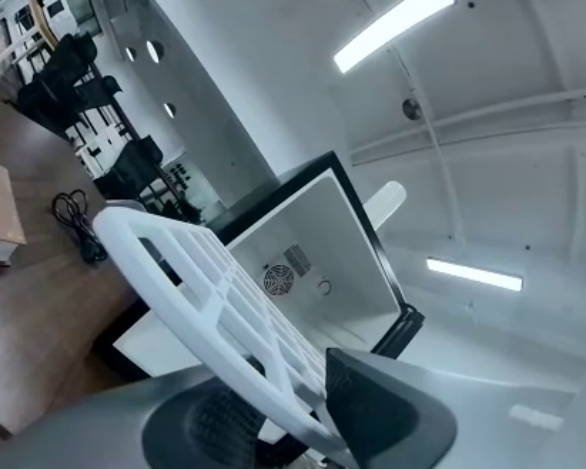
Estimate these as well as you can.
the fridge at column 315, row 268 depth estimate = 23 inches
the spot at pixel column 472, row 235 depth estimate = 88 inches
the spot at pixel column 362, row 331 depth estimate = 18 inches
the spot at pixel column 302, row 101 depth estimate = 103 inches
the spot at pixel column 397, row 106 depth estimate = 83 inches
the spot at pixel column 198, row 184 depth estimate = 128 inches
